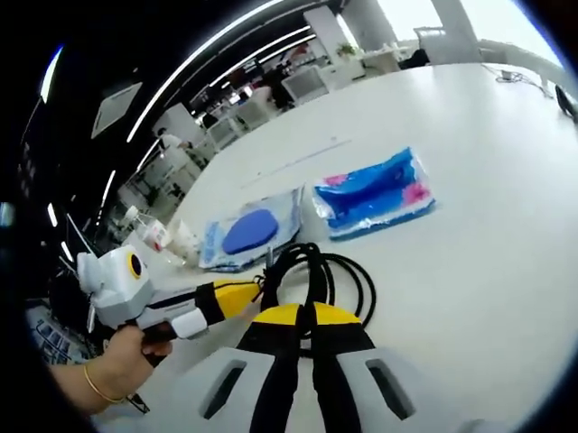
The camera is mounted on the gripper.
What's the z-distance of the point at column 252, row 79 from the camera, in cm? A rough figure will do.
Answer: 251
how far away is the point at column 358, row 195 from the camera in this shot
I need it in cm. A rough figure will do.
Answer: 22
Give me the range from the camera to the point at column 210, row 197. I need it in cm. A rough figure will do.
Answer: 55
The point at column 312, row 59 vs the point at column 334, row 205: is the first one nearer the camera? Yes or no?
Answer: no
